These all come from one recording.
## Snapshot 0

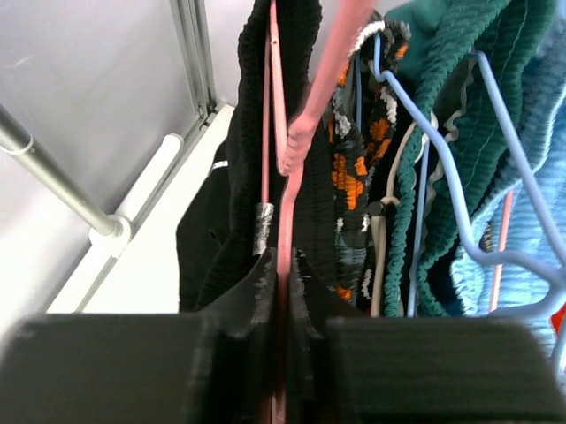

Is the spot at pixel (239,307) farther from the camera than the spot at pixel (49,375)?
Yes
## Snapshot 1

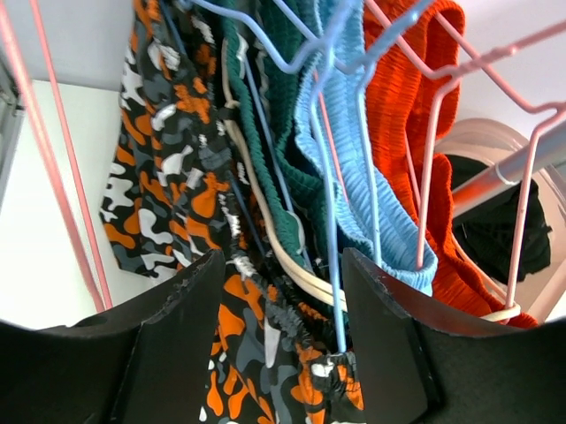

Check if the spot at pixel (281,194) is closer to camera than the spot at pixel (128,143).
Yes
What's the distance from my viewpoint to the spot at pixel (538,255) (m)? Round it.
Approximately 0.63 m
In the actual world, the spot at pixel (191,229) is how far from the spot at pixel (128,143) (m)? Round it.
Approximately 0.28 m
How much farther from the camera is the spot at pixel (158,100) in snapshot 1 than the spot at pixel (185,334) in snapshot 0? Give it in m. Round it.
0.25 m
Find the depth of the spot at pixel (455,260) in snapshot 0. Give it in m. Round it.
Approximately 0.19 m
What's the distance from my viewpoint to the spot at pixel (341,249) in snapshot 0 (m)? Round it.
Approximately 0.20 m
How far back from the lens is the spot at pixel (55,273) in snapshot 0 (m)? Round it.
Approximately 0.45 m
